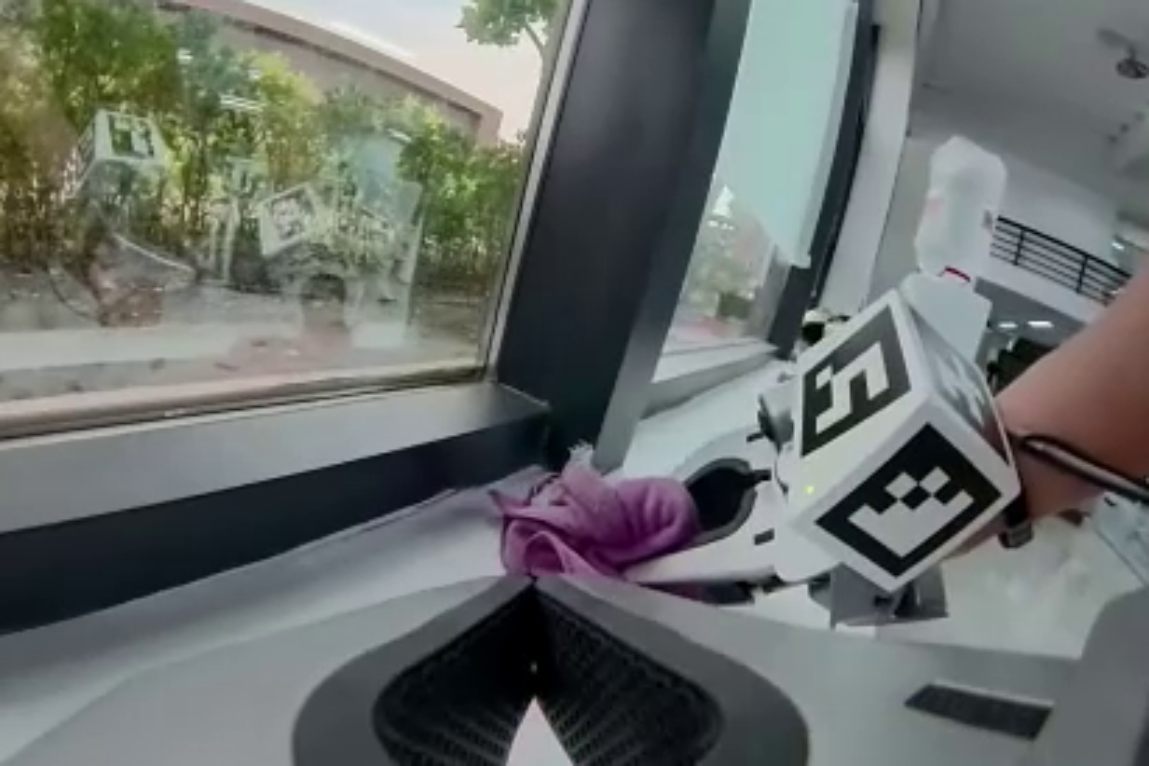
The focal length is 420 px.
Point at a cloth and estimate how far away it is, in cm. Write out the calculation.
Pixel: (591, 521)
Edge pixels: (499, 514), (697, 514)
Span in pixels = 697 - 499 = 198 px
Real span ≈ 11.1 cm
Depth = focal length * real span / span in pixels = 420 * 11.1 / 198 = 23.5 cm
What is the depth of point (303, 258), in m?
0.237
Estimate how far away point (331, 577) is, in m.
0.188
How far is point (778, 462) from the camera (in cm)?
17.5
